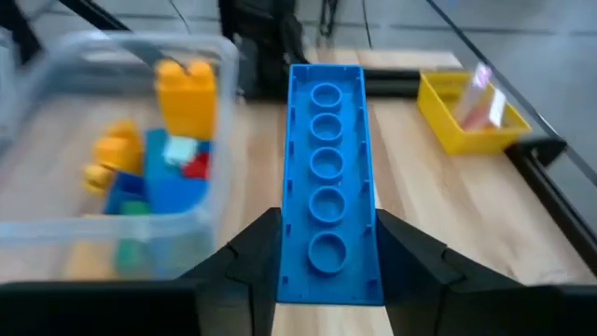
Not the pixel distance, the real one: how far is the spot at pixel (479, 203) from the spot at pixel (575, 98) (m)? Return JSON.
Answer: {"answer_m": 2.627}
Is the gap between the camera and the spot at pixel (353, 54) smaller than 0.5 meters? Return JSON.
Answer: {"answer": false}
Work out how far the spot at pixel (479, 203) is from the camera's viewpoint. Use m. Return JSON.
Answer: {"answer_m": 0.404}
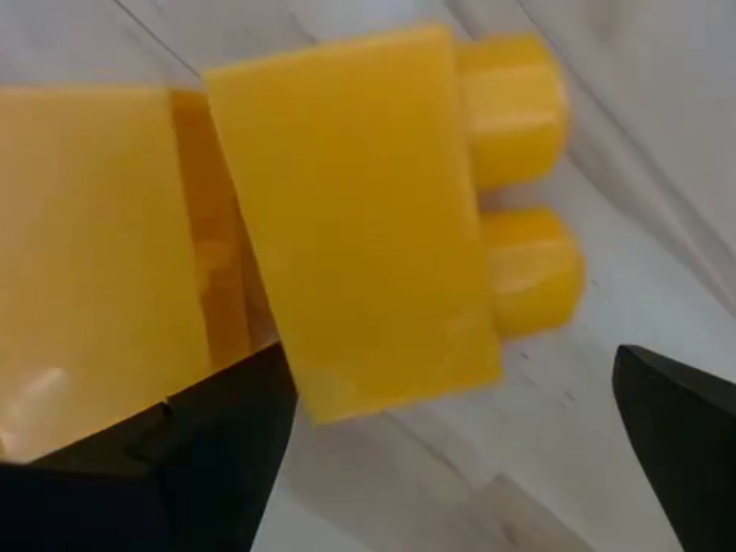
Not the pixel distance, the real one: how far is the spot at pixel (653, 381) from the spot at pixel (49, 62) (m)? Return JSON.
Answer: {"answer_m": 0.130}
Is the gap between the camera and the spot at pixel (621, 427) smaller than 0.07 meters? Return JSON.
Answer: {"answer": false}
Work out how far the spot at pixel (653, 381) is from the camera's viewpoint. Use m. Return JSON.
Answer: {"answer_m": 0.087}
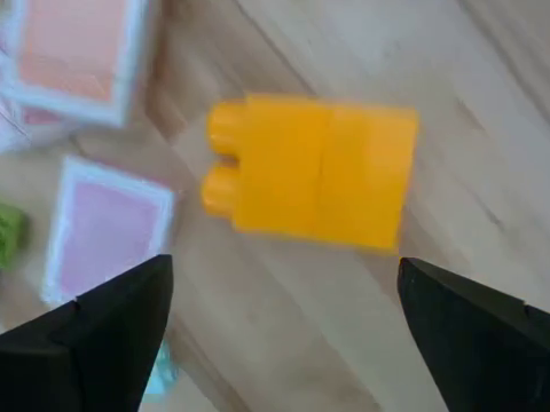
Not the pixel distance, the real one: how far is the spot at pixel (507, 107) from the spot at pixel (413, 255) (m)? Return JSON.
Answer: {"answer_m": 0.085}
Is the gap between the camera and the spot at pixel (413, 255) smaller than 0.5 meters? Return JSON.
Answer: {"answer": true}
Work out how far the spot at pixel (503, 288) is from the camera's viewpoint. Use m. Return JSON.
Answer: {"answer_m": 0.200}
